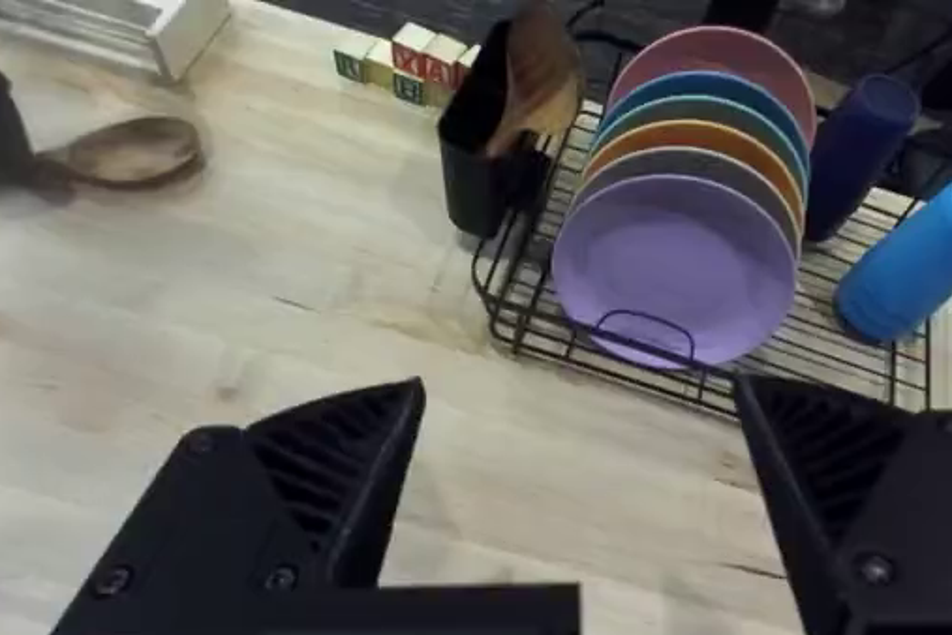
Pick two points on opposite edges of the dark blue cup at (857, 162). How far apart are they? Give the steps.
Real span ≈ 6.2 cm
Endpoints: (817, 136), (880, 177)
Apparent span = √((880 − 817)² + (177 − 136)²) = 75 px
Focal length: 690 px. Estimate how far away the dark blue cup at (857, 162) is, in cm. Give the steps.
Distance = focal length × real span / apparent span = 690 × 6.2 / 75 = 57.0 cm
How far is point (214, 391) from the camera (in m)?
0.493
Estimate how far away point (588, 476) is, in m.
0.508
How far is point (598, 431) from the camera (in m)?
0.527
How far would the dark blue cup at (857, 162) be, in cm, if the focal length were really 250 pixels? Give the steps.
Distance = focal length × real span / apparent span = 250 × 6.2 / 75 = 20.7 cm
